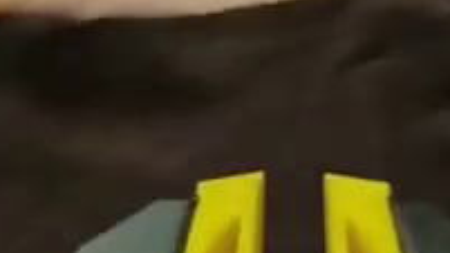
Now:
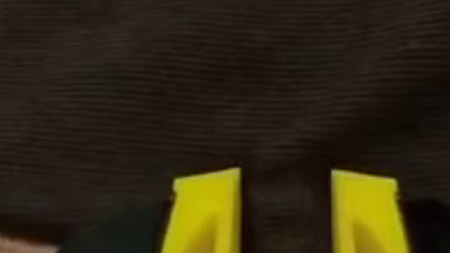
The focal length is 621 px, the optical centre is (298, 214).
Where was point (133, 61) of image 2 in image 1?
out of view
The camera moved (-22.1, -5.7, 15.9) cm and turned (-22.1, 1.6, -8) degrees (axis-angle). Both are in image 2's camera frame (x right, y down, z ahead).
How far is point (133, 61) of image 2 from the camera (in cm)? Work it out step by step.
Same point in image 1: out of view, so can't triangulate
Depth by eye: about 19.0 cm
